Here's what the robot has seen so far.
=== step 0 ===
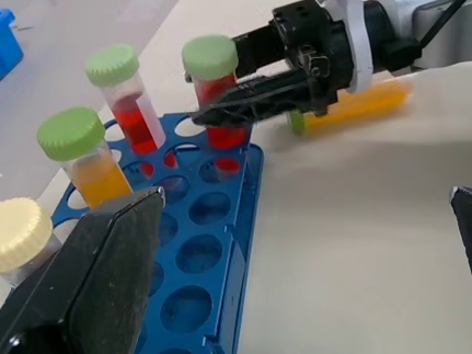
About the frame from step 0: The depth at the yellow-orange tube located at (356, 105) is 35.6 centimetres.
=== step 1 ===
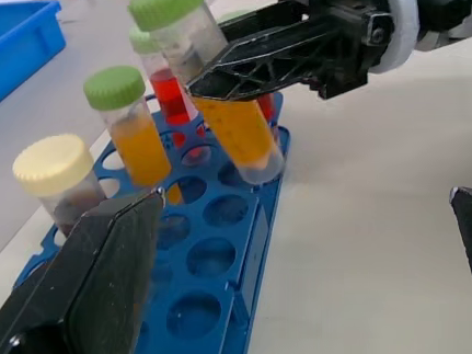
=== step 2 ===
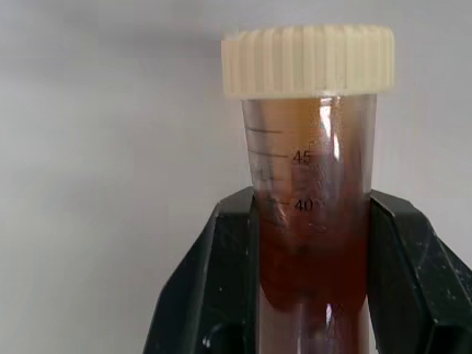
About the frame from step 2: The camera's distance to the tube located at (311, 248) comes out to 8.2 centimetres.
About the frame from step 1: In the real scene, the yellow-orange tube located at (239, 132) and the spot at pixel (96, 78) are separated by 9.0 centimetres, point to point.
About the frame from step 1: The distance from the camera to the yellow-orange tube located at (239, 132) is 23.8 centimetres.
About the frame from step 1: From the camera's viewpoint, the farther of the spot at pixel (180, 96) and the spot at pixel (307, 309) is the spot at pixel (180, 96).
